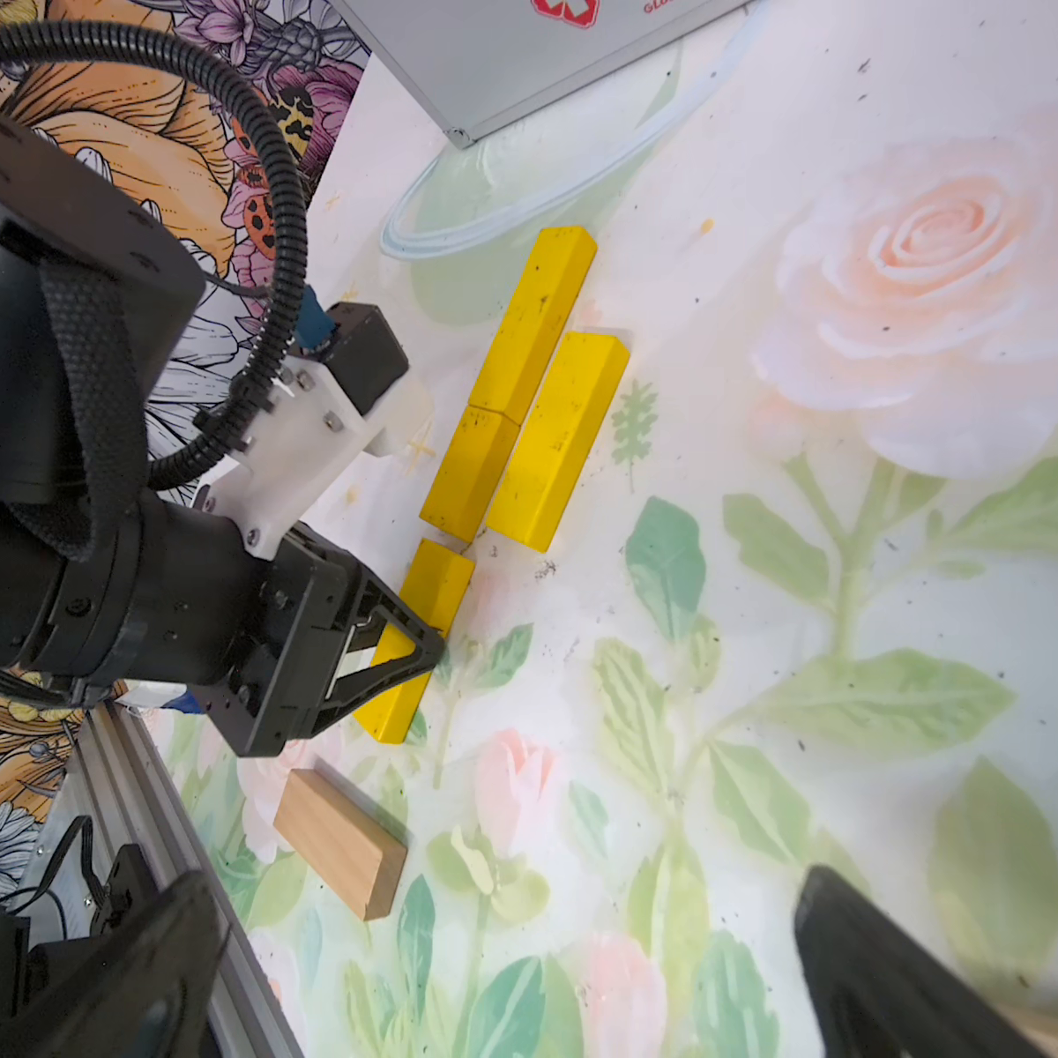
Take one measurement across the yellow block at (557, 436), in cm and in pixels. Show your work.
Real size ≈ 3.2 cm
Edges: (525, 422), (589, 450)
Size in pixels = √((589 - 525)² + (450 - 422)²) = 70 px
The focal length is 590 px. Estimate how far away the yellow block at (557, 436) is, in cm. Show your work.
Depth = focal length · real size / size in pixels = 590 · 3.2 / 70 = 27.0 cm
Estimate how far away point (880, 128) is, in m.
0.213
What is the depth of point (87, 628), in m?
0.176
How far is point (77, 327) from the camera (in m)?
0.125
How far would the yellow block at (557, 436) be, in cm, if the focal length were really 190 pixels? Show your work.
Depth = focal length · real size / size in pixels = 190 · 3.2 / 70 = 8.7 cm
